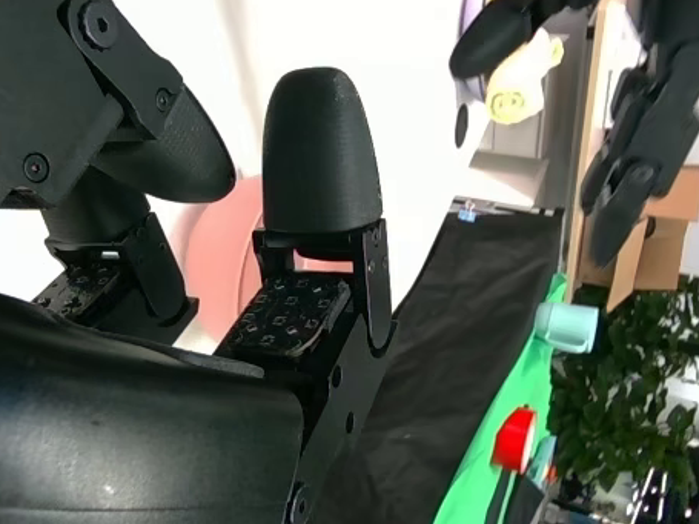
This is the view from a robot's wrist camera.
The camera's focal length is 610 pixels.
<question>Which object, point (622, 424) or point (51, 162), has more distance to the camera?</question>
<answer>point (622, 424)</answer>
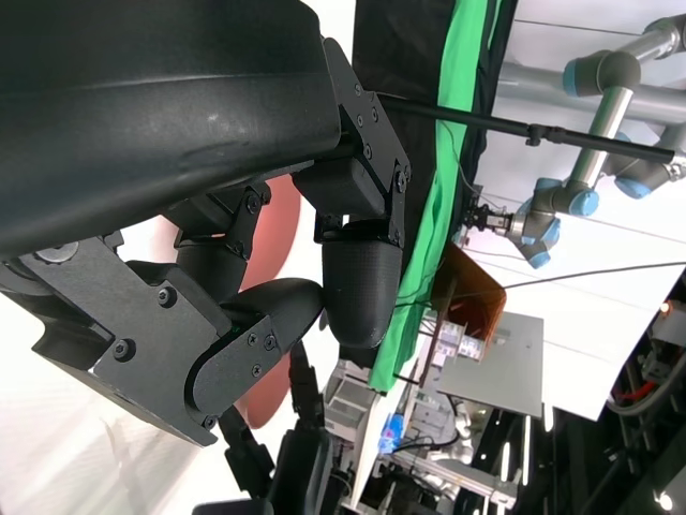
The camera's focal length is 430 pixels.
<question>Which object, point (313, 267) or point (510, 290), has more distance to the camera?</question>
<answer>point (510, 290)</answer>
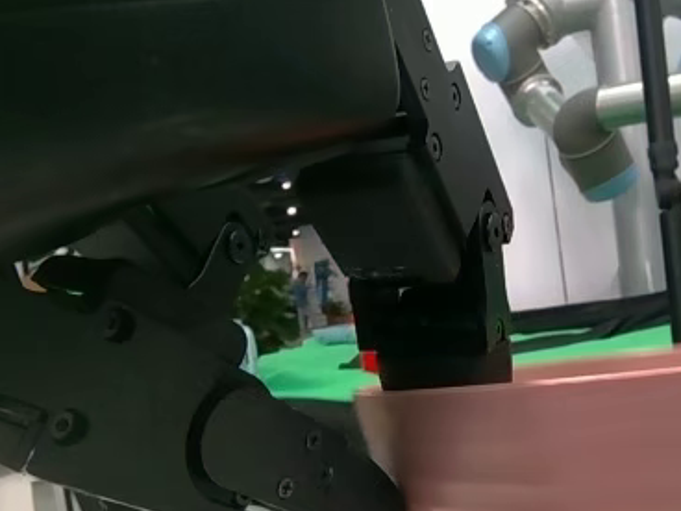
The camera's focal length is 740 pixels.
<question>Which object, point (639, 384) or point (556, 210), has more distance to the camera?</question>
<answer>point (556, 210)</answer>
